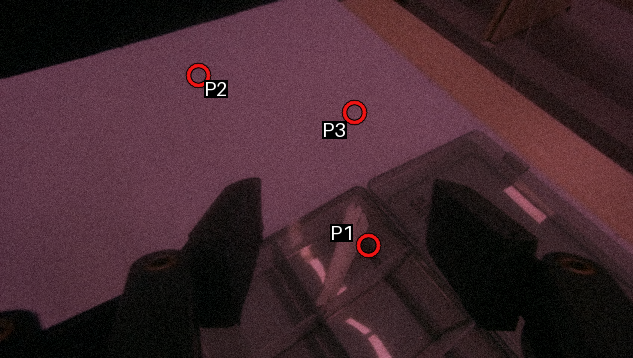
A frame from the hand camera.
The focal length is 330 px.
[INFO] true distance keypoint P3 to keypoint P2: 6.1 inches.
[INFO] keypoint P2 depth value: 12.3 inches.
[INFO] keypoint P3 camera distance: 11.7 inches.
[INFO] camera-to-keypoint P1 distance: 8.6 inches.
